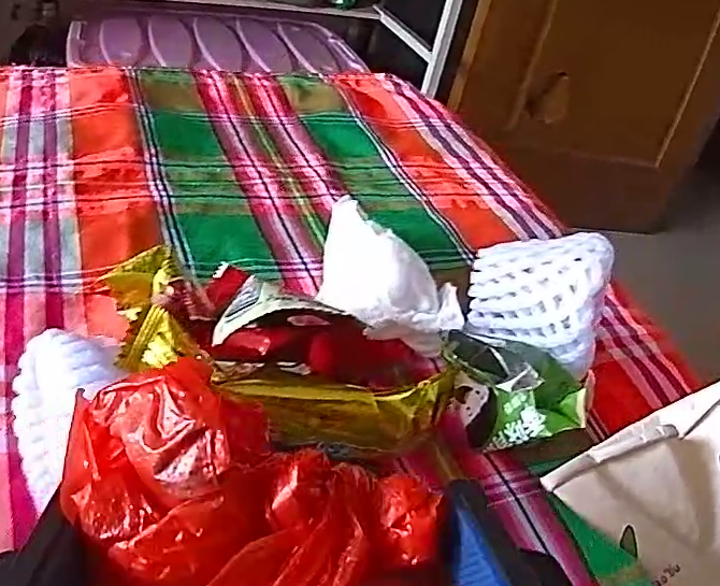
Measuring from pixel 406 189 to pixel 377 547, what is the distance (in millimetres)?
333

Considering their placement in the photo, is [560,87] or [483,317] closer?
[483,317]

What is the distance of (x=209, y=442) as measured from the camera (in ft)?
0.342

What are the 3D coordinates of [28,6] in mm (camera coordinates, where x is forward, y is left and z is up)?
(1093, 632, 574)

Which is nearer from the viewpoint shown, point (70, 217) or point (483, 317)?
point (483, 317)

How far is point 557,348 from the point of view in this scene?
0.847ft

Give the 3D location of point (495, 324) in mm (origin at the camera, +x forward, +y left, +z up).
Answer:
(274, -57, -13)

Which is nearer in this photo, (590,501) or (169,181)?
(590,501)

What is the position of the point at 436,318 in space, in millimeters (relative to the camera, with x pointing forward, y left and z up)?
(281, -33, -11)

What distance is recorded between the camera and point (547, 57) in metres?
1.292

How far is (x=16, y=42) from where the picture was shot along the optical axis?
3.703 ft

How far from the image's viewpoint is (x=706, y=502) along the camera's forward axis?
17.4 cm

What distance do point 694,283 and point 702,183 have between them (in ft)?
2.973

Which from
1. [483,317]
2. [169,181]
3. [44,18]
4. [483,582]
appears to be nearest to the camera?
[483,582]

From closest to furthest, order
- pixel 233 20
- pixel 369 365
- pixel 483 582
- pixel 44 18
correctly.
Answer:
pixel 483 582 < pixel 369 365 < pixel 44 18 < pixel 233 20

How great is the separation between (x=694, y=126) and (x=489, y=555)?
1.763 meters

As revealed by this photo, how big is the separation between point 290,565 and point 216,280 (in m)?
0.217

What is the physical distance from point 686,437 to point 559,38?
1.269 meters

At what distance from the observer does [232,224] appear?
1.123ft

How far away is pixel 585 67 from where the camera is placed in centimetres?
133.2

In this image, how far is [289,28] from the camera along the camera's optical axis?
1276 millimetres

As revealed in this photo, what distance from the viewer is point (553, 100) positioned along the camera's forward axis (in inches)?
53.81

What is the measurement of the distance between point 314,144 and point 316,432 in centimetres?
27.0
